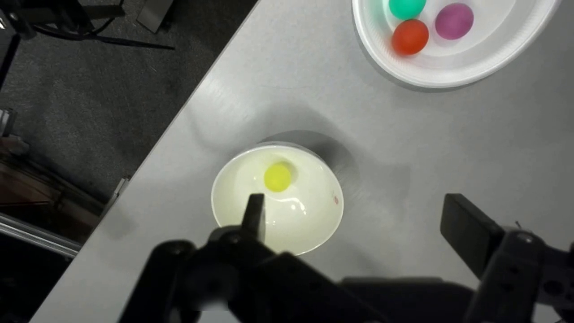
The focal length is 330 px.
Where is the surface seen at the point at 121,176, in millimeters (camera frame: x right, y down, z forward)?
(-704, 56, 1386)

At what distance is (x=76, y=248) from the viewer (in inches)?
44.06

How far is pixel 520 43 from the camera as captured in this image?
37.9 centimetres

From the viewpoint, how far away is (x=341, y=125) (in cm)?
46.1

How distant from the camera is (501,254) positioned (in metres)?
0.099

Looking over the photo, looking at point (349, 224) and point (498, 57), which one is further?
point (349, 224)

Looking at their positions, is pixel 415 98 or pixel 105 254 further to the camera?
pixel 105 254

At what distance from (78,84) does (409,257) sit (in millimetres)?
1263

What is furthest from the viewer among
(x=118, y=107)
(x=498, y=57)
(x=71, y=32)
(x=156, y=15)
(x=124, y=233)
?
(x=118, y=107)

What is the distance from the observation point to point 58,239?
1.100 m

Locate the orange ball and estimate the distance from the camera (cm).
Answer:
[410,37], 37.4 cm

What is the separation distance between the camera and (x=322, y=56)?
1.381ft

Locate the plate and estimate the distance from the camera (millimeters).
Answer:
(475, 67), 398 millimeters

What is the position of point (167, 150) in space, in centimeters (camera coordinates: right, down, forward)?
(-18.1, -1.8, 49.0)

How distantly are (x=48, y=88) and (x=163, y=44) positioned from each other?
48.5 centimetres

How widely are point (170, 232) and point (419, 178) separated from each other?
415 mm

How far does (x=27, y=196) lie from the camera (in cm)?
133.7

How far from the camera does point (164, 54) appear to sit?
45.63 inches

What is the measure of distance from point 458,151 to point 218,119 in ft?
1.131
